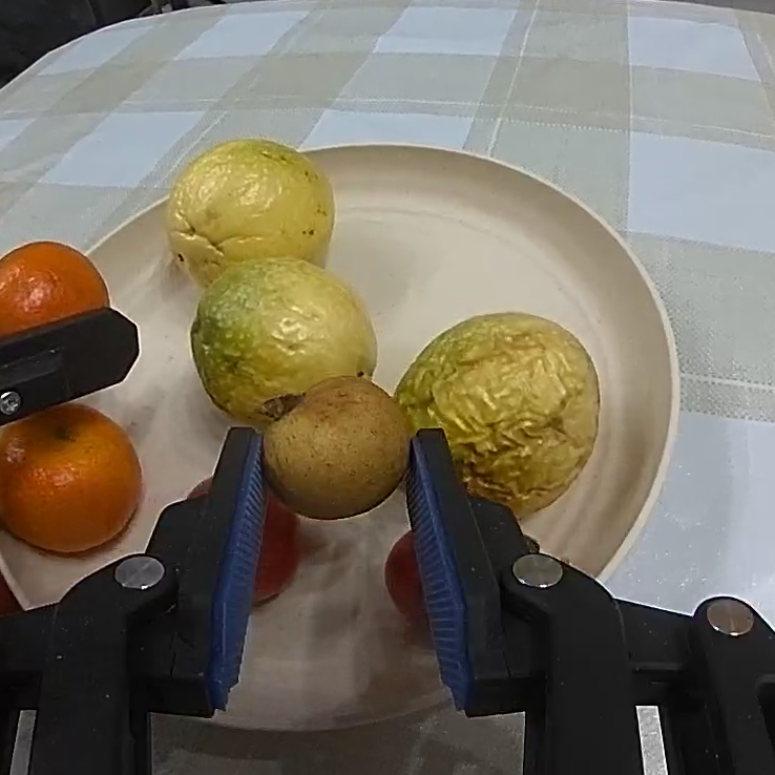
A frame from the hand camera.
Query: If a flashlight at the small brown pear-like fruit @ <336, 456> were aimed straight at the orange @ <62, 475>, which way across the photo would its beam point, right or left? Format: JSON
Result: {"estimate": "left"}
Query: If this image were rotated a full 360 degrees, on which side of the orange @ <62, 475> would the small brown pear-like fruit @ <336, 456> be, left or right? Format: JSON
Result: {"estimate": "right"}
